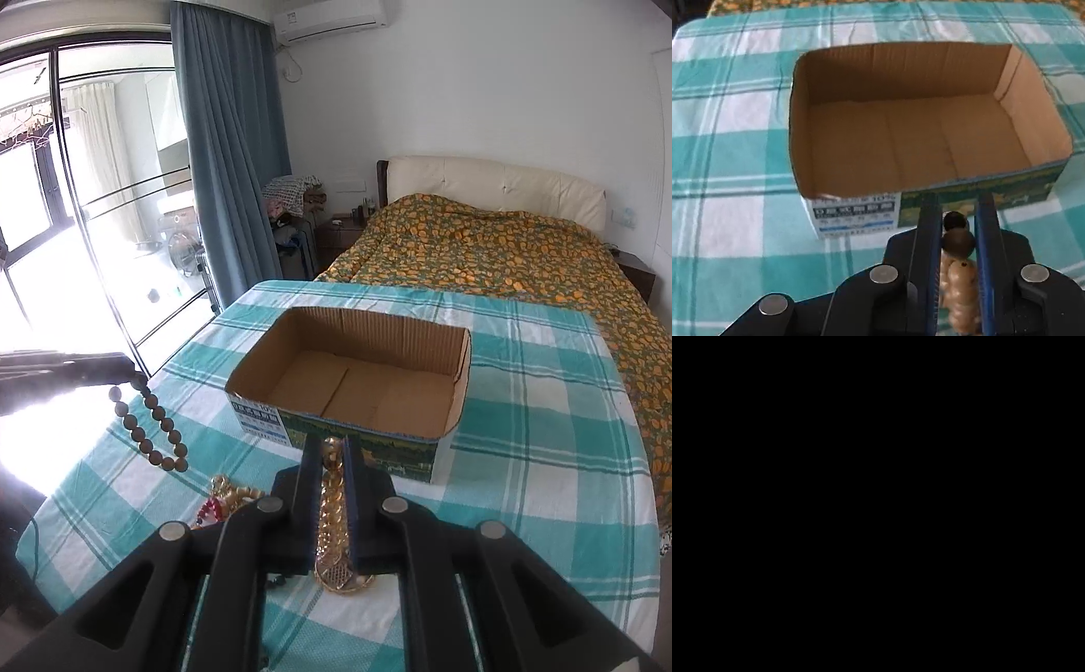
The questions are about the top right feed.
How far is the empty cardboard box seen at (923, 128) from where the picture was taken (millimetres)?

The empty cardboard box seen at (923, 128) sits about 467 millimetres away.

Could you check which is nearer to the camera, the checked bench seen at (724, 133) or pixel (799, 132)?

Pixel (799, 132) sits closer.

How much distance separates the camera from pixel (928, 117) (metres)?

0.478 metres from the camera.

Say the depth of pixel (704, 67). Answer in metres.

That's 0.538 metres.

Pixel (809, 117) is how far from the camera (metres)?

0.459 metres.

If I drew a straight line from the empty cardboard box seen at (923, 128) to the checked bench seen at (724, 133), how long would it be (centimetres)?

My estimate is 27.0 centimetres.

